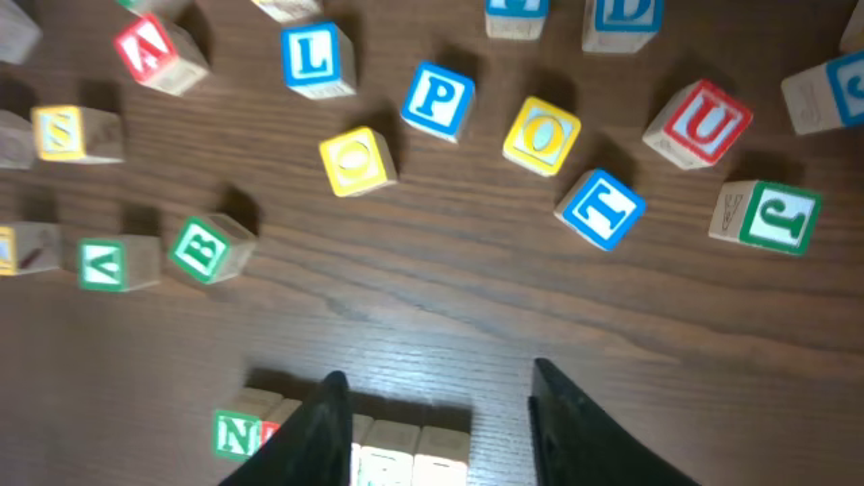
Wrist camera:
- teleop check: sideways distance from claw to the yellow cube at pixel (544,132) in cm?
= 5.7 to the right
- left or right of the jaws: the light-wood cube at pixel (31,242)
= left
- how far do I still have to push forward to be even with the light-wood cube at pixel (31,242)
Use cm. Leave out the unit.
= 17.8
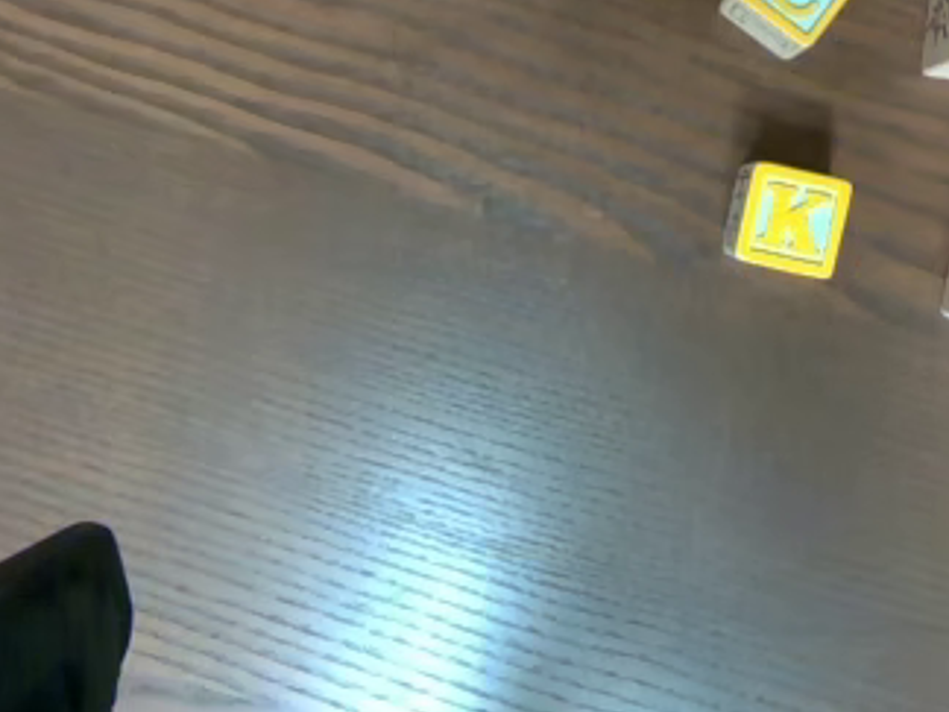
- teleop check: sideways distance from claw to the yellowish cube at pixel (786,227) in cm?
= 6.0 to the right
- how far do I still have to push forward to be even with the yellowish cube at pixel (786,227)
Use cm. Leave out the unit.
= 18.9
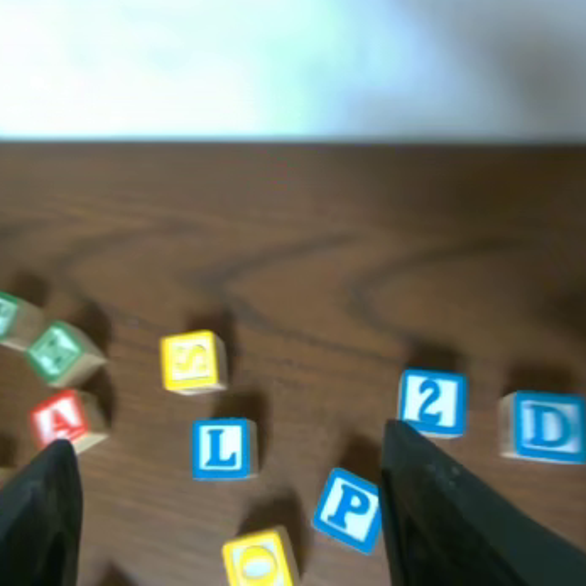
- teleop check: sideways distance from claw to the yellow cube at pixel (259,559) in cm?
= 2.1 to the right
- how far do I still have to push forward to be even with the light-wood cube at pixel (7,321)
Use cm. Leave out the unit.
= 23.3
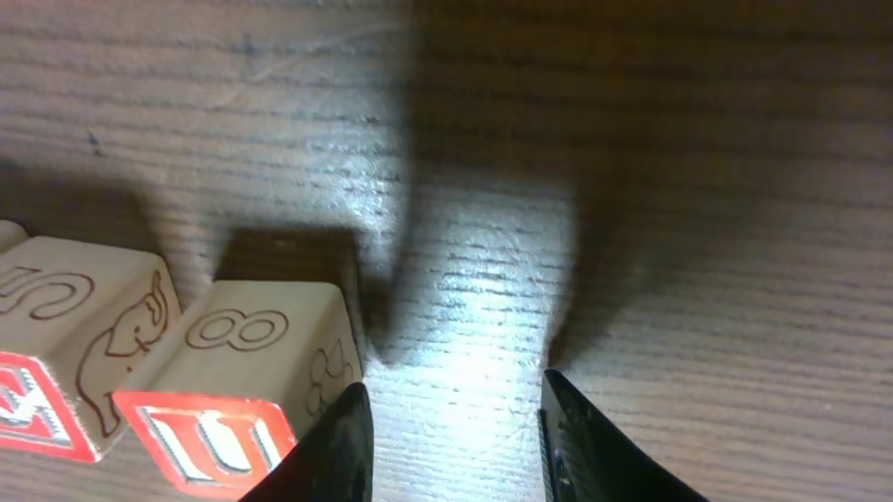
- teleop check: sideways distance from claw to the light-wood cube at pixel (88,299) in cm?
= 6.4 to the left
